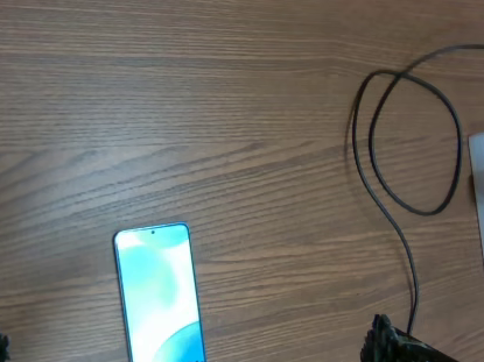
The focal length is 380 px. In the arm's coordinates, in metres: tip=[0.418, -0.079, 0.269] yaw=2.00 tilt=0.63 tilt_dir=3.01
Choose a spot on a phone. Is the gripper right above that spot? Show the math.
Phone: at (154, 248)
Where the gripper would land: (79, 260)
Gap right in the picture ≈ 0.069 m
Gap up in the picture ≈ 0.011 m
Picture right, in the arm's axes = (cos(yaw), sin(yaw)) = (cos(2.00), sin(2.00)) = (-0.416, 0.909)
Picture up, in the arm's axes = (-sin(yaw), cos(yaw)) = (-0.909, -0.416)
Move = gap right × picture right + gap up × picture up = 0.069 × (-0.416, 0.909) + 0.011 × (-0.909, -0.416) = (-0.039, 0.058) m
Goal = tip + move = (0.418, -0.079) + (-0.039, 0.058) = (0.379, -0.021) m
Distance to move = √((-0.039)² + 0.058²) = 0.070 m
Lined up (within 0.02 m)? 0.070 ≥ 0.02, so no
